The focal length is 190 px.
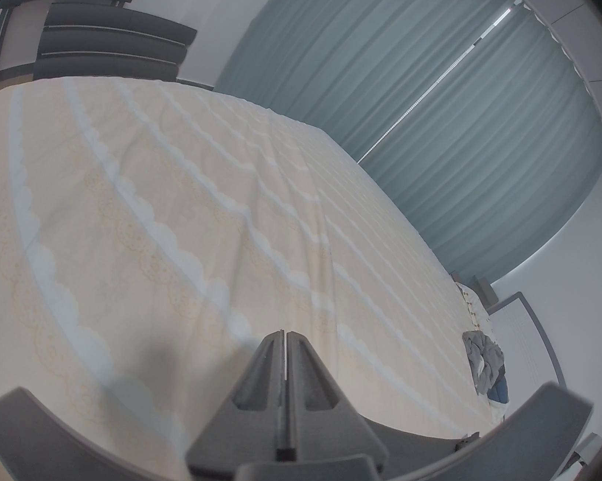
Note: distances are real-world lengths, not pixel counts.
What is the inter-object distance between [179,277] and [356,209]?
412mm

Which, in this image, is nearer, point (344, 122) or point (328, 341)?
point (328, 341)

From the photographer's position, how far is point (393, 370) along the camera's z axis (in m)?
0.194

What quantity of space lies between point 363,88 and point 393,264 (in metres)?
1.463

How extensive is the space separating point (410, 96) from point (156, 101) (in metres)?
1.597

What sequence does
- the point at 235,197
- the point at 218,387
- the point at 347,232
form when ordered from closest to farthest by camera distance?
the point at 218,387
the point at 235,197
the point at 347,232

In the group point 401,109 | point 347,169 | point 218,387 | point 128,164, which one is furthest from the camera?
point 401,109

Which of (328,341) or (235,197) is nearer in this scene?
(328,341)

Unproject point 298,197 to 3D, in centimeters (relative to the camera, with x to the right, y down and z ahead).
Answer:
(-0.3, -6.4, 28.3)

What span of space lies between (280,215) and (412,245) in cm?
67.0

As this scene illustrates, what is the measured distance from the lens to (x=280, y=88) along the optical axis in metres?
1.410

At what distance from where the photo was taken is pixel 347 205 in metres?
0.416

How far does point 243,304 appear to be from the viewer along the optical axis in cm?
12.9

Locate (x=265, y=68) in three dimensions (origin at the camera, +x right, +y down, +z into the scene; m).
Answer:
(-0.296, -1.592, 1.368)

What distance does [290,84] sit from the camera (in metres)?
1.361

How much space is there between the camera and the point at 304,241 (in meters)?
0.223

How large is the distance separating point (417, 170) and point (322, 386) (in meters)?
1.624

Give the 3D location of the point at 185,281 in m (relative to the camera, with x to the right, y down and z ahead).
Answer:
(-0.074, 0.027, 0.109)

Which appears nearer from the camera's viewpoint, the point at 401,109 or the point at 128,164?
the point at 128,164

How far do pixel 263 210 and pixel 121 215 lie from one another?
0.138 m

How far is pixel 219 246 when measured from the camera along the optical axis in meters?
0.141

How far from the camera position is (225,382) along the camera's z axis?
9.0cm

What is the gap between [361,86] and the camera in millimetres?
1184
